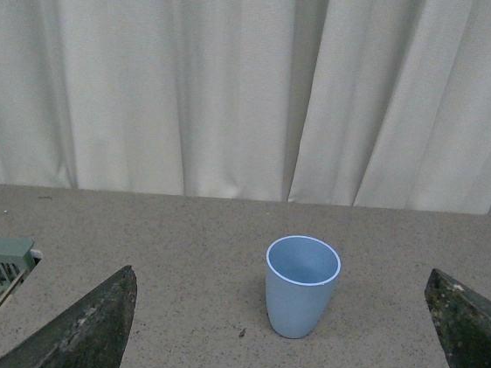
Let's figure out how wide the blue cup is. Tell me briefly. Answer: About 7.2 centimetres.
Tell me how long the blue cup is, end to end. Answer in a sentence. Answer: It comes to about 11.5 centimetres.
